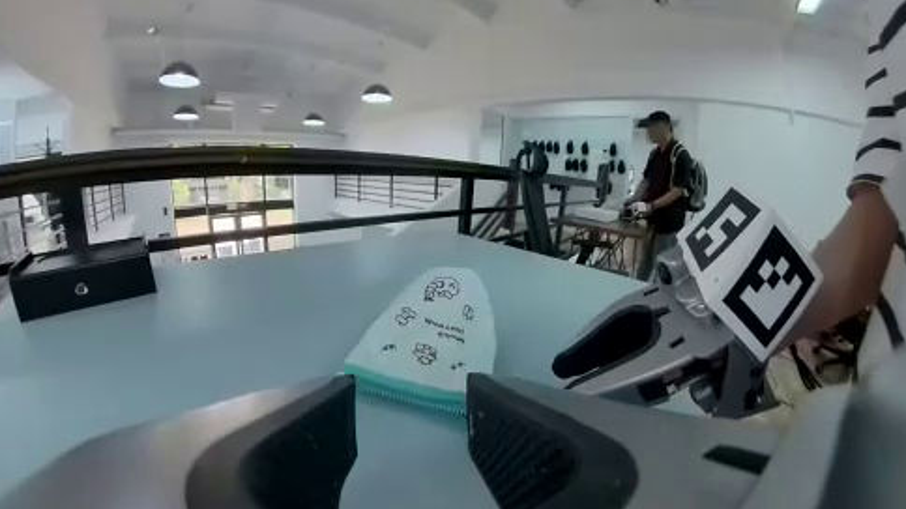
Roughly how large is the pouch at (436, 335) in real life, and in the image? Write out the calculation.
Actual span: about 12.5 cm
Endpoints: (376, 323), (495, 348)
Span in the image = sqrt((495 - 376)^2 + (348 - 323)^2) = 122 px
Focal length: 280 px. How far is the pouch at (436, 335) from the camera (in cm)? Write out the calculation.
Depth = focal length * actual span / span in the image = 280 * 12.5 / 122 = 28.7 cm
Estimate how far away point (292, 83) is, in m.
5.637
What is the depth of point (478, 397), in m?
0.087
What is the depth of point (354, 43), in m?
4.883
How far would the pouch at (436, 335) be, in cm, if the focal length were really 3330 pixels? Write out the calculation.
Depth = focal length * actual span / span in the image = 3330 * 12.5 / 122 = 341.2 cm
